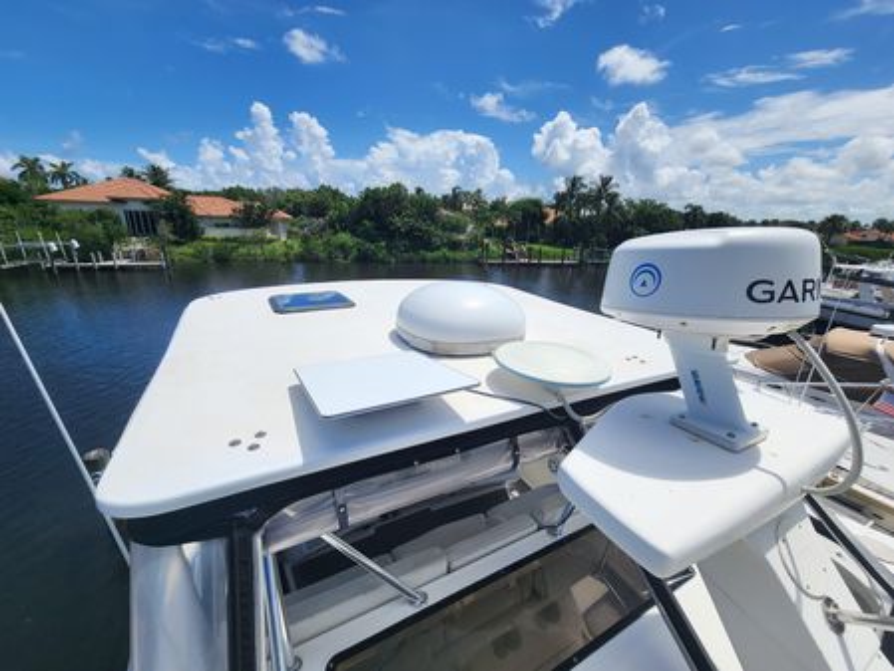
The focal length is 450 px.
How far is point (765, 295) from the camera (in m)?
1.145
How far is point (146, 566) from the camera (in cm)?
137.1
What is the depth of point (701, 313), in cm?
118.2
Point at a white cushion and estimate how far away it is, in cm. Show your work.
Location: (443, 536)
Edge pixels: (393, 554), (484, 520)
Size in the image = √((484 - 393)² + (554 - 520)²) = 97 px
Physical size ≈ 47.6 cm
Depth = focal length × physical size / size in the image = 450 × 47.6 / 97 = 220.8 cm
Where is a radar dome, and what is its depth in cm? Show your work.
Location: (717, 281)
Edge pixels: (606, 285), (819, 277)
Size in the image = √((819 - 606)² + (285 - 277)²) = 213 px
Physical size ≈ 55.1 cm
Depth = focal length × physical size / size in the image = 450 × 55.1 / 213 = 116.4 cm
